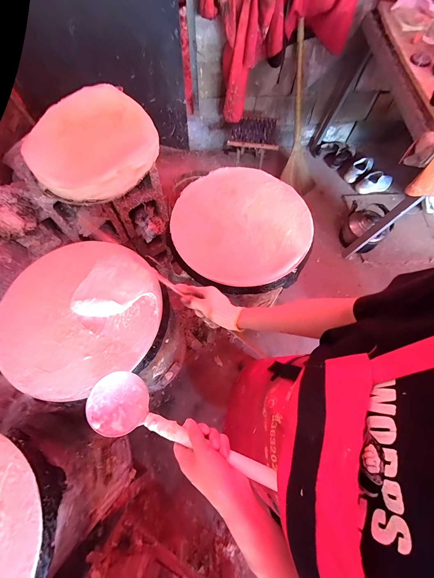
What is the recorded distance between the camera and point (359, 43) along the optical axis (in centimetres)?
126.7

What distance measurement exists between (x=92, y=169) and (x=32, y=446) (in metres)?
0.69

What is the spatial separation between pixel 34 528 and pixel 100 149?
890mm

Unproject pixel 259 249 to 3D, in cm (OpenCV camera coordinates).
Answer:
(11.1, -10.3, 65.7)

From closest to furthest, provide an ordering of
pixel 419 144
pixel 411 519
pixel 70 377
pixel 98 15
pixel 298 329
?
1. pixel 411 519
2. pixel 298 329
3. pixel 70 377
4. pixel 419 144
5. pixel 98 15

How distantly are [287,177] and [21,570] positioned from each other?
2.09m

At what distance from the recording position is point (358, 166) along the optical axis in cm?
186.0

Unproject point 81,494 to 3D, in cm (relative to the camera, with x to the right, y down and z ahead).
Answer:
(-31.5, 47.8, 58.8)

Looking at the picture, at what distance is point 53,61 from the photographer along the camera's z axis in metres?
1.25

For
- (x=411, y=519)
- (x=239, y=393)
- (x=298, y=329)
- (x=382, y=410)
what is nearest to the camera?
(x=411, y=519)

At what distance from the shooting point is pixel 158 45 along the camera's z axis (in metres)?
1.10

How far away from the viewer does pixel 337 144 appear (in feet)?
6.51

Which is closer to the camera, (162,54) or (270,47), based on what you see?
(162,54)

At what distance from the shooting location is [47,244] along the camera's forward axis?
0.95m

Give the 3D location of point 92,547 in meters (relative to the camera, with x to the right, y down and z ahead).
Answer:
(-0.545, 1.134, 1.108)

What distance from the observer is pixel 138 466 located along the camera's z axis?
1173 mm

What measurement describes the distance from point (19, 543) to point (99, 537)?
980 mm

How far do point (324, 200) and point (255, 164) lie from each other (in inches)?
23.32

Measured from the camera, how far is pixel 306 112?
1740 mm

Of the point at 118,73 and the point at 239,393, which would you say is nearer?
the point at 239,393

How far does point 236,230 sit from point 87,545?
1.50 meters

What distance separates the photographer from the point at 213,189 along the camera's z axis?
73.0 centimetres
